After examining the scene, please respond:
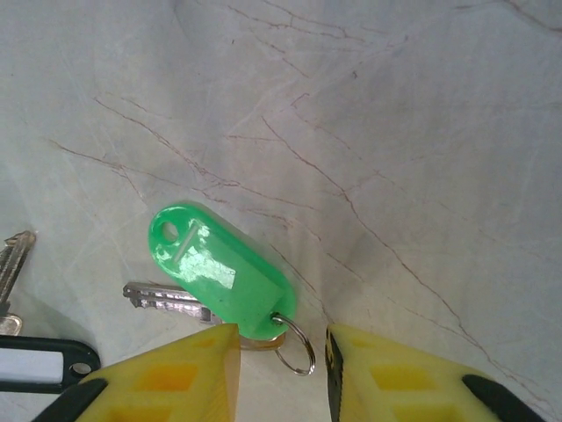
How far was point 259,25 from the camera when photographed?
8.2cm

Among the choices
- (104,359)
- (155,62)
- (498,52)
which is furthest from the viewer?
(104,359)

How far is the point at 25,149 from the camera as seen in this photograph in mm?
109

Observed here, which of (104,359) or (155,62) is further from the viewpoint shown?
(104,359)

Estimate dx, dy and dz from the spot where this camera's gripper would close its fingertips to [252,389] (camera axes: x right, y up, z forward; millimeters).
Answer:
(-9, -20, 14)

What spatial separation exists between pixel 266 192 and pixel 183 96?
0.110 feet

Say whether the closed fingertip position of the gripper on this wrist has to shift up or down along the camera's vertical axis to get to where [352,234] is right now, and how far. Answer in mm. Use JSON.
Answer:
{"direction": "up", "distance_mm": 29}

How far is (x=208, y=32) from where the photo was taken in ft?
0.28

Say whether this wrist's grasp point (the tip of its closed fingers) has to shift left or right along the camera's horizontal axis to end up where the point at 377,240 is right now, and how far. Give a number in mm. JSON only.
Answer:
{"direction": "right", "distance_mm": 24}

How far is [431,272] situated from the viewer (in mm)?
85

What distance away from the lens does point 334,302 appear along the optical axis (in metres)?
0.09

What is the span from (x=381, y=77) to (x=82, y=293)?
0.11 metres

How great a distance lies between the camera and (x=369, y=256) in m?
0.09

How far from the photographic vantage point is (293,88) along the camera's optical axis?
8.3 centimetres

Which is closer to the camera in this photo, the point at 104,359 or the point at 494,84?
the point at 494,84

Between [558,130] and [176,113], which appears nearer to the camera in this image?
[558,130]

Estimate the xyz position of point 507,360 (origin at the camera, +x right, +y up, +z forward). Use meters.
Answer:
(0.057, -0.036, 0.084)

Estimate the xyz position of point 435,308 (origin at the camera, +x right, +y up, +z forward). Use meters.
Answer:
(0.040, -0.024, 0.086)

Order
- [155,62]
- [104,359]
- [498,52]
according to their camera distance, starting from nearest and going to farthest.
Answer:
[498,52], [155,62], [104,359]

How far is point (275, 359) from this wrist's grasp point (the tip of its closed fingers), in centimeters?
1.3

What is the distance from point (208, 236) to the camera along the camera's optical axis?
0.314 feet

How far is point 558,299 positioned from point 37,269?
0.15 metres

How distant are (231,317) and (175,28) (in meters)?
0.08

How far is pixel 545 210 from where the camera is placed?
0.246 feet

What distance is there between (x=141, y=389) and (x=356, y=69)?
0.08 meters

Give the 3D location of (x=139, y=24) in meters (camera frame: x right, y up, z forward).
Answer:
(-0.036, 0.049, 0.090)

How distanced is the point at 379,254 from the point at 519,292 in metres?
0.03
